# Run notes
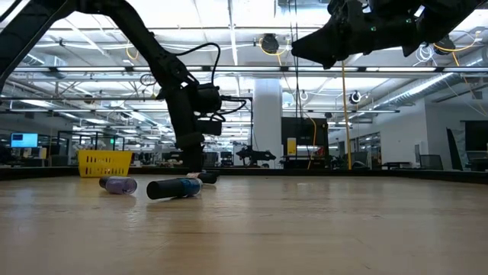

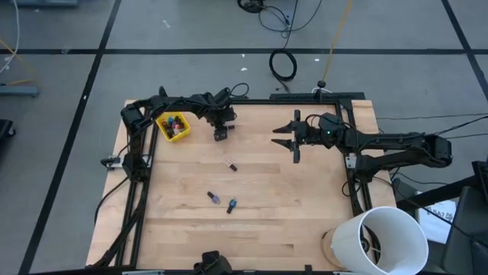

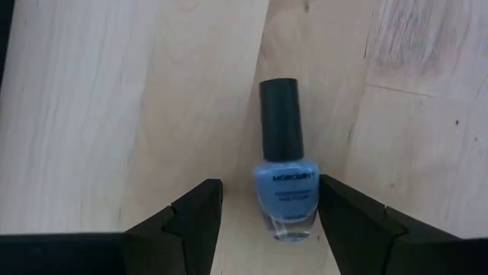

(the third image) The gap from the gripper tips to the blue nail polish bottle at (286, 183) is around 0.02m.
